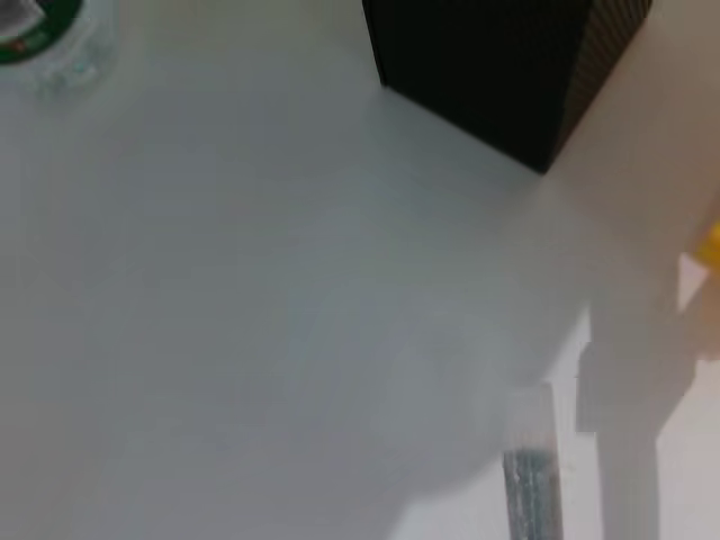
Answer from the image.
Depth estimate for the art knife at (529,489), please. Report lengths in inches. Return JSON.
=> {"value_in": 8.5}
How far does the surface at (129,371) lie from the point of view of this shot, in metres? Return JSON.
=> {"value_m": 0.245}
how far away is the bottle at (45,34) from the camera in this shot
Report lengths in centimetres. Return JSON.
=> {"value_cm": 24.1}
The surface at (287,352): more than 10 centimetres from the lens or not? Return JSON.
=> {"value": true}
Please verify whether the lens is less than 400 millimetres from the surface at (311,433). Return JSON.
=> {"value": true}
